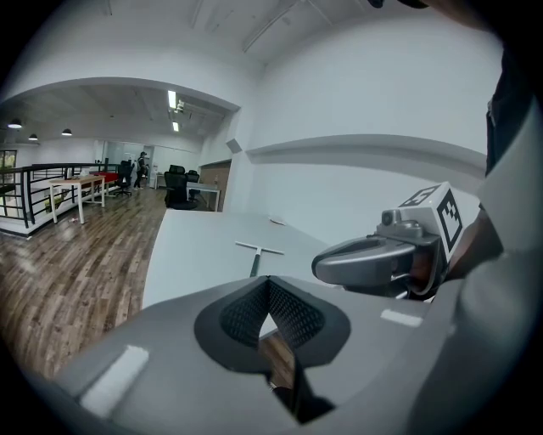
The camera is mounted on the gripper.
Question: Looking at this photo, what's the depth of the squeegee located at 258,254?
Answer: roughly 0.514 m

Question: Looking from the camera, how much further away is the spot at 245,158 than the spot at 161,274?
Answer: roughly 1.435 m

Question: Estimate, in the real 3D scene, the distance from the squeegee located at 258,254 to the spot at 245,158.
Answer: roughly 1.588 m

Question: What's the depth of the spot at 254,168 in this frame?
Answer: roughly 1.753 m

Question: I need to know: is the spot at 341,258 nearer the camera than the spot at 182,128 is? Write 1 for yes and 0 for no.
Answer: 1

